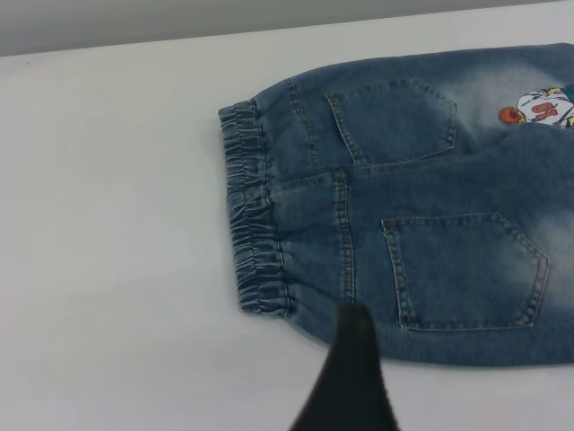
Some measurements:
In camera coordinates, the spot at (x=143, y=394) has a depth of 44 centimeters.
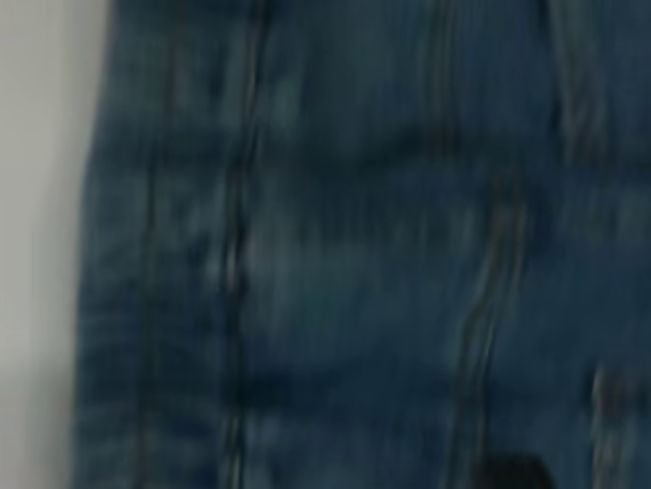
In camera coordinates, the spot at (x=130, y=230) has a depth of 31 centimeters.
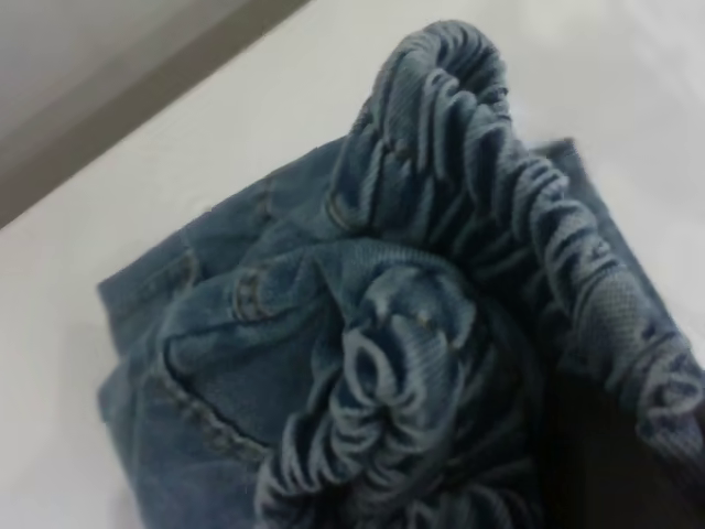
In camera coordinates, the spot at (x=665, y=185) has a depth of 42 centimeters.
